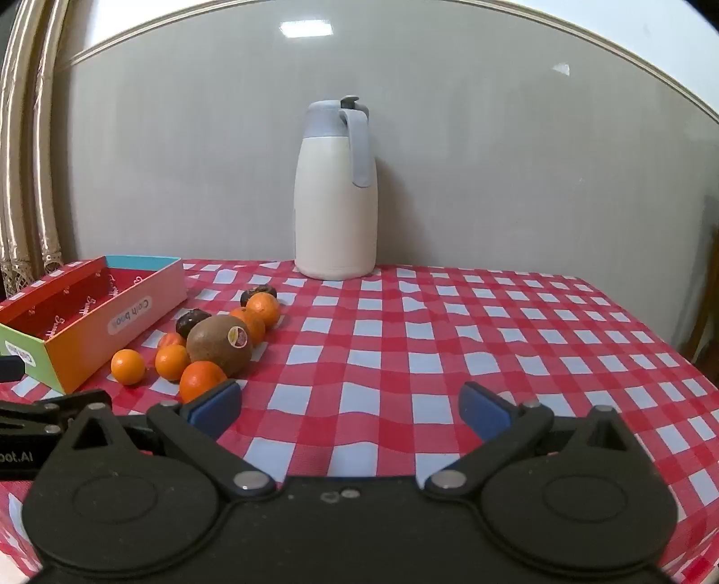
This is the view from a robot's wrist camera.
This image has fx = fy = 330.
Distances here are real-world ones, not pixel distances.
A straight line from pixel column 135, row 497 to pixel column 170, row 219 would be 69.3 centimeters long.
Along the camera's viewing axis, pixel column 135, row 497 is 4.4 centimeters out.
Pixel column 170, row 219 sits 61.0 centimeters from the camera.
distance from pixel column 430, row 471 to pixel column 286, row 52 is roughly 65.5 centimeters
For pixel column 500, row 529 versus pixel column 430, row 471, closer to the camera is pixel column 500, row 529.
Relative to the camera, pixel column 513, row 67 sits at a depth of 45.4 centimeters.
